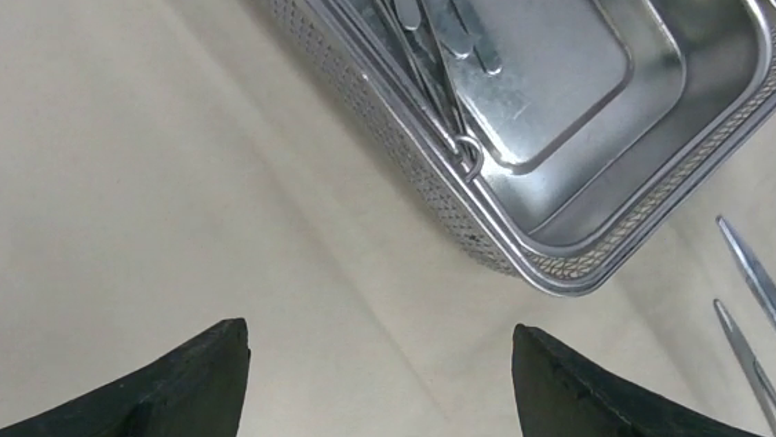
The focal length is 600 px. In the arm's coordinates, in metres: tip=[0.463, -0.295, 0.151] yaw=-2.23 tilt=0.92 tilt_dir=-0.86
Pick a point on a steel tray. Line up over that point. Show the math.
Steel tray: pixel (631, 226)
Going straight down, the gripper lands at: (314, 309)
Gap right in the image: about 0.118 m
Gap up in the image: about 0.034 m
Image right, in the arm's axes = (cos(yaw), sin(yaw)) = (cos(-2.23), sin(-2.23)) = (-0.612, -0.790)
Image up, in the arm's axes = (-sin(yaw), cos(yaw)) = (0.790, -0.612)
Move = gap right * image right + gap up * image up = 0.118 * (-0.612, -0.790) + 0.034 * (0.790, -0.612) = (-0.045, -0.114) m
New position = tip + move = (0.463, -0.295) + (-0.045, -0.114) = (0.418, -0.409) m
Length of the move = sqrt((-0.045)^2 + (-0.114)^2) = 0.123 m
Lined up to begin with (within 0.02 m)? 0.123 >= 0.02, so no
